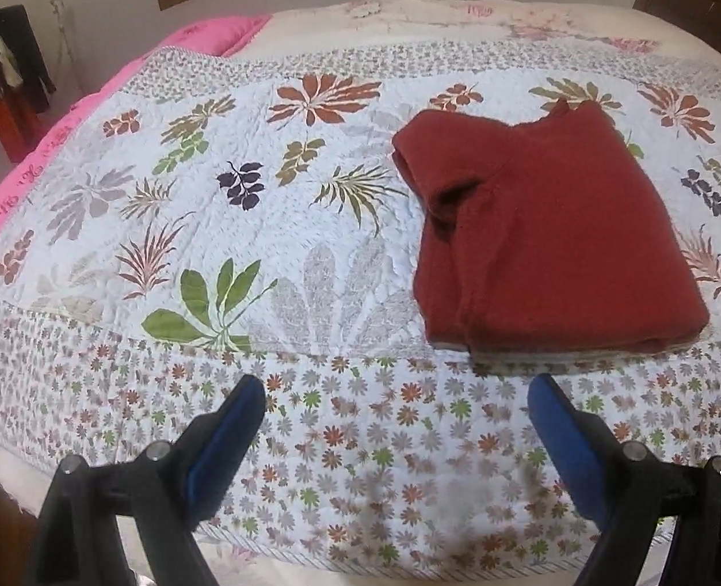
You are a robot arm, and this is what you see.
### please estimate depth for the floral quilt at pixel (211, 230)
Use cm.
I'd say 33.8 cm.

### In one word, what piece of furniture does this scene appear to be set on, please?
Bed

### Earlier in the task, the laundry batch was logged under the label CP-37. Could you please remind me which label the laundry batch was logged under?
The laundry batch was logged under the label CP-37.

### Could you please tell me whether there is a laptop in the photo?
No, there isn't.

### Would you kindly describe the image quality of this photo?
The photo is slightly soft and grainy, but the main objects are still clear.

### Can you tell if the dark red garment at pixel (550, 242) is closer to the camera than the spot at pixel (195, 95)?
Yes.

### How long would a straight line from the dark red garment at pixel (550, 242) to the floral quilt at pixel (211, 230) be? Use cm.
Roughly 31.1 cm.

